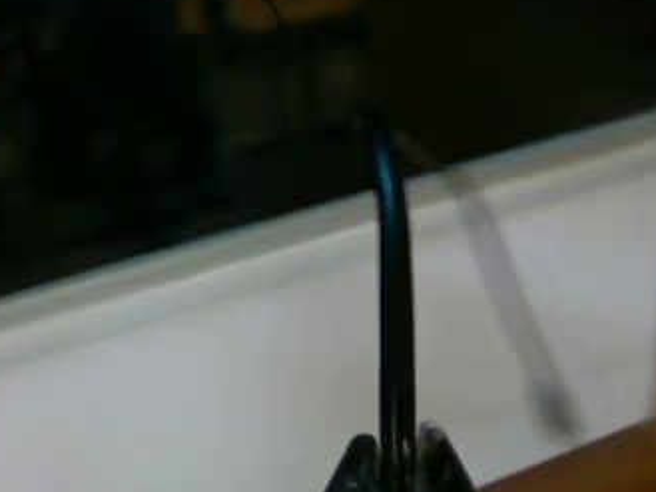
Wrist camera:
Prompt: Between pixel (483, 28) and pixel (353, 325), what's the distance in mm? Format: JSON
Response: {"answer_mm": 265}

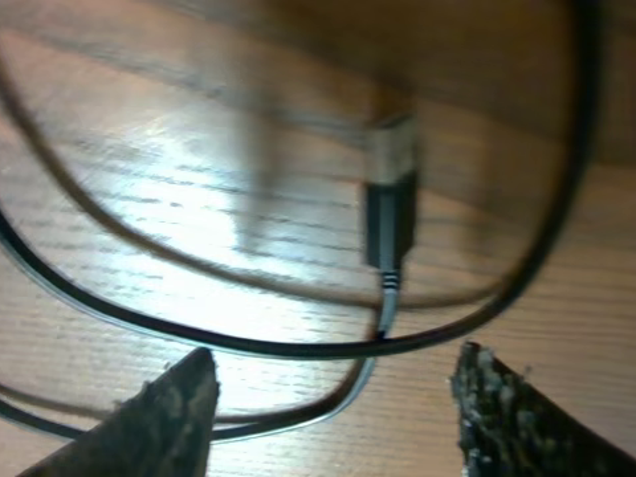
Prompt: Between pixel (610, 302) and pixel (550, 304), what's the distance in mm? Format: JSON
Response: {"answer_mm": 18}

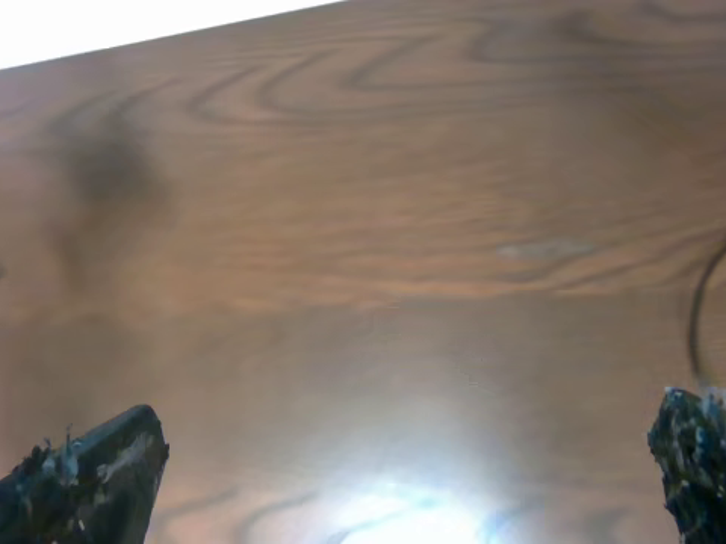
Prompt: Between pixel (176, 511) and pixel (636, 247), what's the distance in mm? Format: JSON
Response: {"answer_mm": 522}

